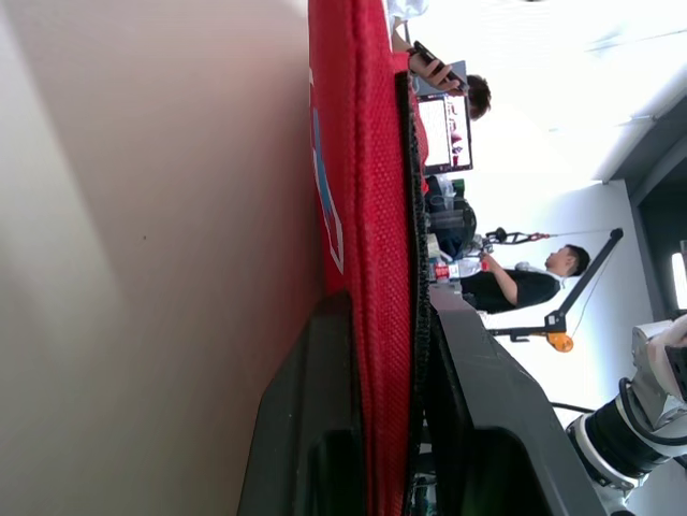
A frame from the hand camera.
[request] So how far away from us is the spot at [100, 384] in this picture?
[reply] 0.077m
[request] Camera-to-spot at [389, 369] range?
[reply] 0.066m
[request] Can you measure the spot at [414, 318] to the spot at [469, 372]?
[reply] 0.011m
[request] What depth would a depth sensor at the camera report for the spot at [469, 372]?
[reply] 0.062m
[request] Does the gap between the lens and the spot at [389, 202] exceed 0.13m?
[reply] no
